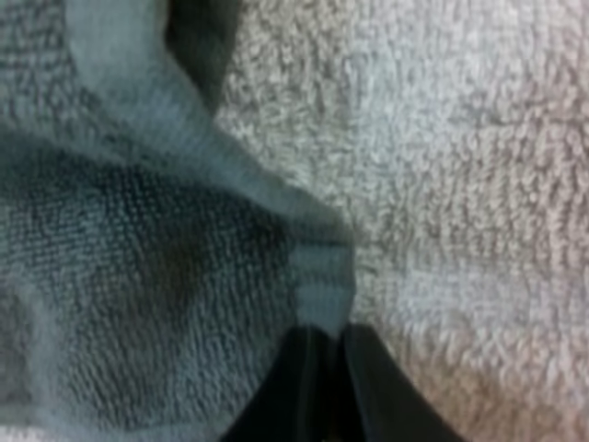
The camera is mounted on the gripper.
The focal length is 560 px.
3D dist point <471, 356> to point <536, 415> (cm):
2
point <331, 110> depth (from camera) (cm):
11
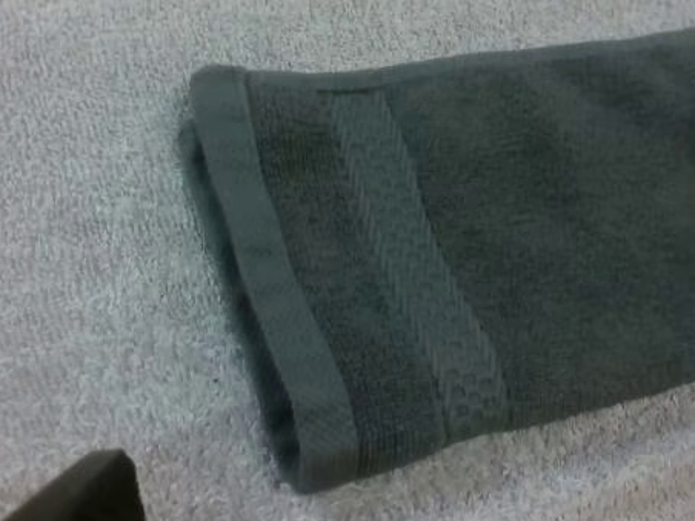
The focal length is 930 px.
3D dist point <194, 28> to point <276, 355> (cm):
11
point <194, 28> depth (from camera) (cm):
30
